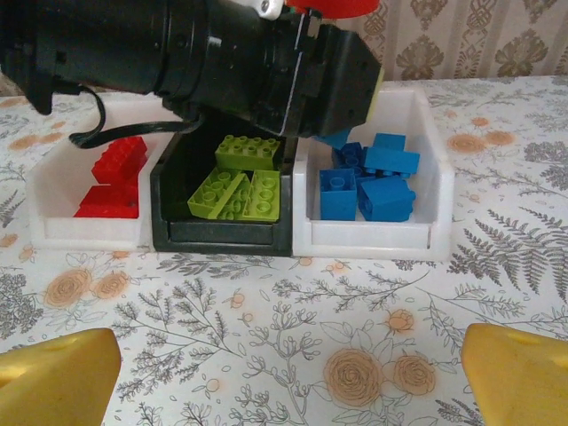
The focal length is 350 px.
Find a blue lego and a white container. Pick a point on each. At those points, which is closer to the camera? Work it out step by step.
Blue lego: pixel (338, 190), depth ≈ 30.8 cm
White container: pixel (421, 239), depth ≈ 26.5 cm
Depths: 26.5 < 30.8
Answer: white container
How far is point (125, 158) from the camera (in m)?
0.372
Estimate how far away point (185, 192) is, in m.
0.334
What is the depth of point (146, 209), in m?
0.294
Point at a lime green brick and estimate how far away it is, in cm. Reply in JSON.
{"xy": [243, 153], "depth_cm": 35.4}
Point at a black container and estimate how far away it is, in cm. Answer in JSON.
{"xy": [186, 163], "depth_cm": 33.6}
